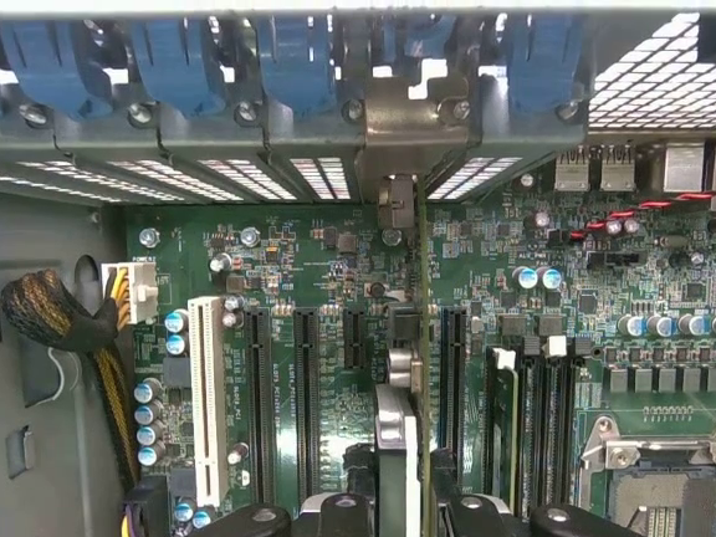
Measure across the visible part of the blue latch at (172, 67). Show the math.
True size ≈ 1.2 cm
Edges: (140, 77), (213, 57)
Size in pixels = √((213 - 140)² + (77 - 57)²) = 76 px
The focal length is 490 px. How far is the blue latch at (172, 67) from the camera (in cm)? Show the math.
Depth = focal length · true size / size in pixels = 490 · 1.2 / 76 = 7.7 cm
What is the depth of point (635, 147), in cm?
18.2
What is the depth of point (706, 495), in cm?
21.3
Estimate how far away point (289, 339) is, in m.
0.207
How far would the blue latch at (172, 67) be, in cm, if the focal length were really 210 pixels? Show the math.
Depth = focal length · true size / size in pixels = 210 · 1.2 / 76 = 3.3 cm
